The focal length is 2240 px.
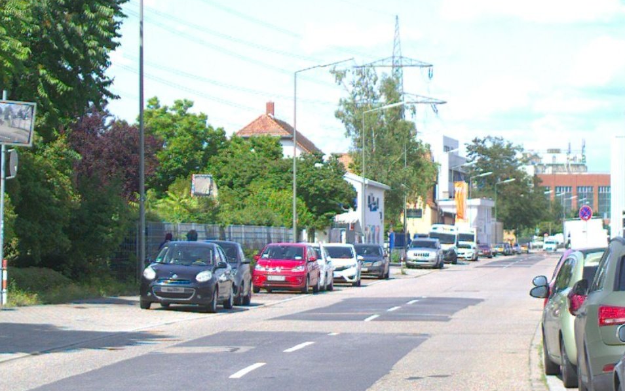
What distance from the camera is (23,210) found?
1872 inches

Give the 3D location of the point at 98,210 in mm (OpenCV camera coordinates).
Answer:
(-5476, 371, 57428)

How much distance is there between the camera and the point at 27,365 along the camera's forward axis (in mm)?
28217

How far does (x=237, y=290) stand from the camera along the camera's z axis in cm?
4898

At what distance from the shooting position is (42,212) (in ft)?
179

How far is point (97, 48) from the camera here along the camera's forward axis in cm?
5543

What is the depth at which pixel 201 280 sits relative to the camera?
48328 millimetres

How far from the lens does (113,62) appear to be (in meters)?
55.6

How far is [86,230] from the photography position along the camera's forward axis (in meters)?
55.8

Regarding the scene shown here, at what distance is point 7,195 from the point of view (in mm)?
47627

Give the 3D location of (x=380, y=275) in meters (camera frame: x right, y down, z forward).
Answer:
(2.40, 2.77, 79.00)

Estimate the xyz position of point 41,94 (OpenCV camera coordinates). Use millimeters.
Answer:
(-6680, -2463, 55325)
